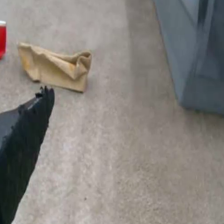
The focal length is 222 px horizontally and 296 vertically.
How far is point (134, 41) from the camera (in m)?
0.806
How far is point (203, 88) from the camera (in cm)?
56.9
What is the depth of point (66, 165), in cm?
43.0
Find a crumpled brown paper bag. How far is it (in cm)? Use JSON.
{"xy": [56, 67], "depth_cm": 55.6}
